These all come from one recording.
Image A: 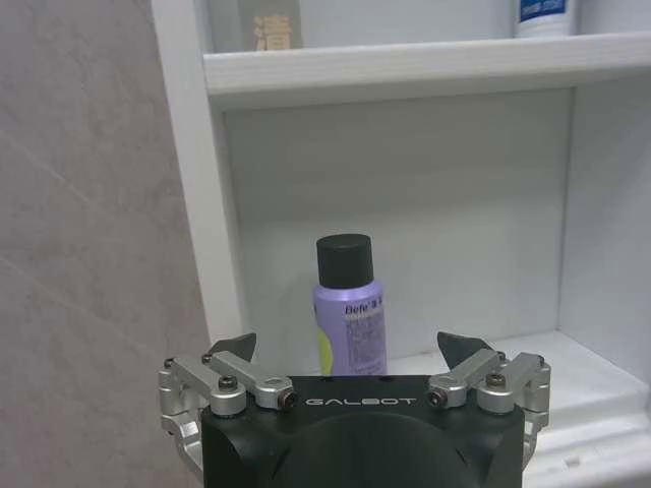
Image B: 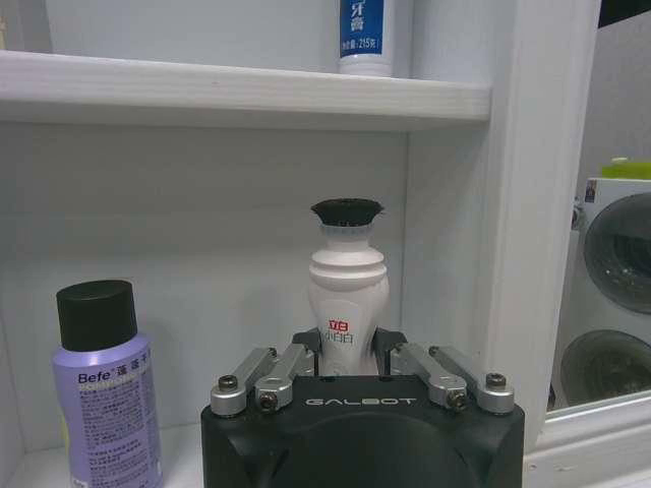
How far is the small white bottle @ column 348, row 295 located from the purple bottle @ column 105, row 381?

0.125 m

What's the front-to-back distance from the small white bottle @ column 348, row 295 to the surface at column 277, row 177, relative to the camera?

0.089 m

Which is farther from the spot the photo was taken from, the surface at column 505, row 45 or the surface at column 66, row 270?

The surface at column 66, row 270

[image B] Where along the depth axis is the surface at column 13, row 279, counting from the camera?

0.235 m

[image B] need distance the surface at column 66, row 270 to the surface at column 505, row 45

0.273 m

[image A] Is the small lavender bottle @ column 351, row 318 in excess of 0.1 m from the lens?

Yes

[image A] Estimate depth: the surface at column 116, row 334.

0.300 m

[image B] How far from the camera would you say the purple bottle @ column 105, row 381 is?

0.191 m

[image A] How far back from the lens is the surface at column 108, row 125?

0.265 m

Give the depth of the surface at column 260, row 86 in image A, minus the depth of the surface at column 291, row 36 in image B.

-0.065 m

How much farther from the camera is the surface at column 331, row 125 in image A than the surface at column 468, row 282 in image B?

0.056 m

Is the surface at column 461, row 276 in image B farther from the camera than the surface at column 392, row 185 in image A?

No

